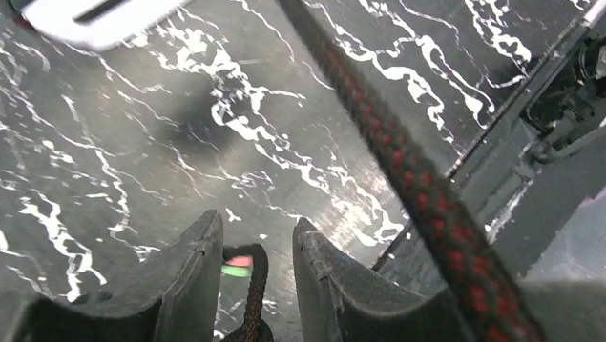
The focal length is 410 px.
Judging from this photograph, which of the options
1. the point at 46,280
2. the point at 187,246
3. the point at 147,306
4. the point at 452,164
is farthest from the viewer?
the point at 452,164

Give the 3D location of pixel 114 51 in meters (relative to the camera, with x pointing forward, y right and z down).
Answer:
(0.383, -0.184, -0.116)

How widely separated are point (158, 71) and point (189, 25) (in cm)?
5.6

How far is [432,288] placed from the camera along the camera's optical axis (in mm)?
418

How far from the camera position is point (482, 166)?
17.21 inches

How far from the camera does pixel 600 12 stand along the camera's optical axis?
0.475 m

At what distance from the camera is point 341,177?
1.343ft

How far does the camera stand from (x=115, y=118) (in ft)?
1.237

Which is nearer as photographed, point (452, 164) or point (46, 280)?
point (46, 280)

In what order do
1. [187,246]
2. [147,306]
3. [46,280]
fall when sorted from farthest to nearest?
1. [46,280]
2. [187,246]
3. [147,306]

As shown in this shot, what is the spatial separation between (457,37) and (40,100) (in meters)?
0.421

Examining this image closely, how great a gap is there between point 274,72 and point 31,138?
239 mm

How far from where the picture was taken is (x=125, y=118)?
379mm

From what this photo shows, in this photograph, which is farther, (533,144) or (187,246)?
(533,144)

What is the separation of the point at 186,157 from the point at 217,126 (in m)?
0.042

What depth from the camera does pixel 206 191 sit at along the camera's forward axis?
1.266ft

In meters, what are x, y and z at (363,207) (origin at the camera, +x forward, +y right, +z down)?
(0.410, 0.057, 0.035)

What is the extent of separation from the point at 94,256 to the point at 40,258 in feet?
0.158

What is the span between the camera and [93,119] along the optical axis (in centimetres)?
37.3

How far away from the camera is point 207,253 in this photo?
0.331 ft

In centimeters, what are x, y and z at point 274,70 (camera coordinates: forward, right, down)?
(40.7, -2.9, -10.0)

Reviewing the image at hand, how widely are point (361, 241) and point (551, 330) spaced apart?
14.90 inches

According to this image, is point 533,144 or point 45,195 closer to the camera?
point 45,195
